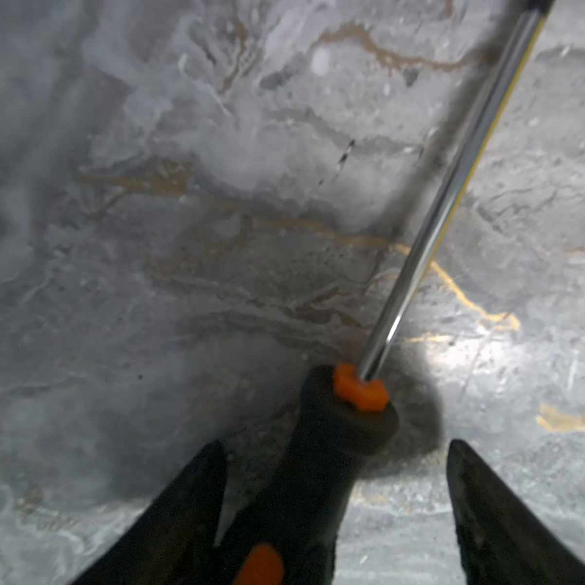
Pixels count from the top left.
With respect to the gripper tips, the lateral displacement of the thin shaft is 4.3cm right.
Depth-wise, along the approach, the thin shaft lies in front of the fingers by 2.7cm.
